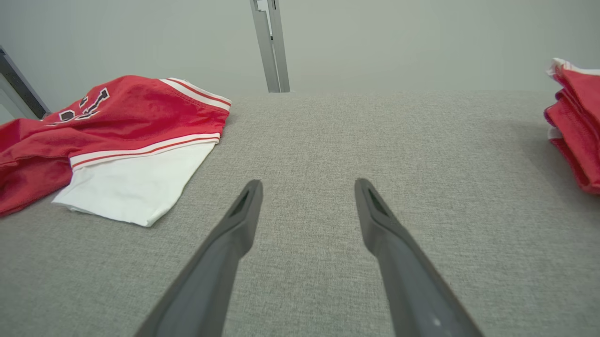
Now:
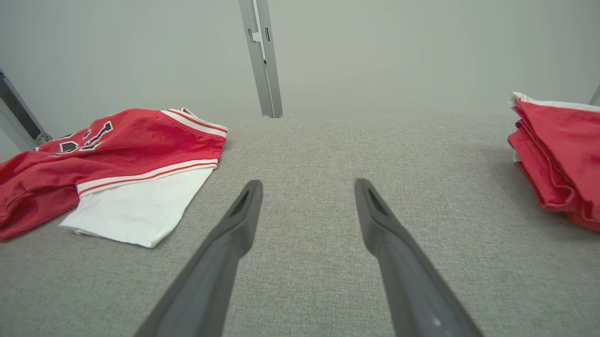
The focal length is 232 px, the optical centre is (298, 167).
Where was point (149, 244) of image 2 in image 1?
[145, 223]
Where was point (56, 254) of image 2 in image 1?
[50, 232]
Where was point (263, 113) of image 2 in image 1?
[269, 87]
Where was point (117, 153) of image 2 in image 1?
[112, 126]
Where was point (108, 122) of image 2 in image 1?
[104, 89]
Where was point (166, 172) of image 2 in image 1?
[165, 146]
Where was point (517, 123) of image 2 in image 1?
[558, 94]
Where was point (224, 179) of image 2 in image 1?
[226, 155]
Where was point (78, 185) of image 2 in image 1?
[72, 158]
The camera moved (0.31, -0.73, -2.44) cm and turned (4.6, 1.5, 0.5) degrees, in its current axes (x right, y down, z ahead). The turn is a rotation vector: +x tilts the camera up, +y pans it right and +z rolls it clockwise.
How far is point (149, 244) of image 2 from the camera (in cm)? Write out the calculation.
Same point in image 1: (145, 223)
Lens distortion: small
Without the rotation = (145, 223) rotated by (-4.6, -1.5, -0.5) degrees = (133, 246)
Disparity in x = 133 − 149 = -16 px
Pixels from centre = 133 − 298 = -165 px
Depth = (focal length × move right − pixels from centre × move ahead) / disparity = (232 × 0.31 − (-165) × (-2.44)) / (-16) = (71.92 − 402.6) / (-16) = -330.68 / (-16) = 20.7 cm
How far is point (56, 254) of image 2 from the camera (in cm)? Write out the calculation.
Same point in image 1: (50, 232)
Lens distortion: too large to triangulate
Depth ≈ 22.0 cm
